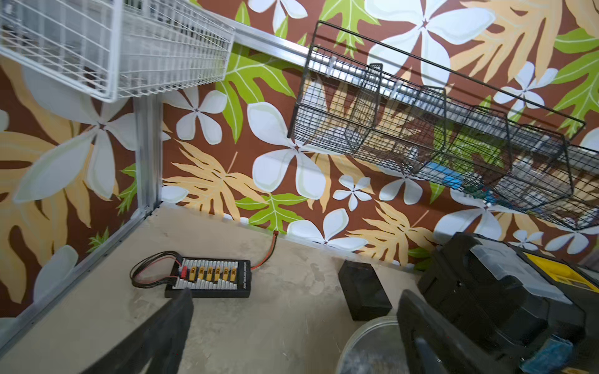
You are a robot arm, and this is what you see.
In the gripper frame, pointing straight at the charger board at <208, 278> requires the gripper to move down.
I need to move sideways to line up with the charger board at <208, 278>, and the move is 159 millimeters to the left.
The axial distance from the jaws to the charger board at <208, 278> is 202 millimeters.
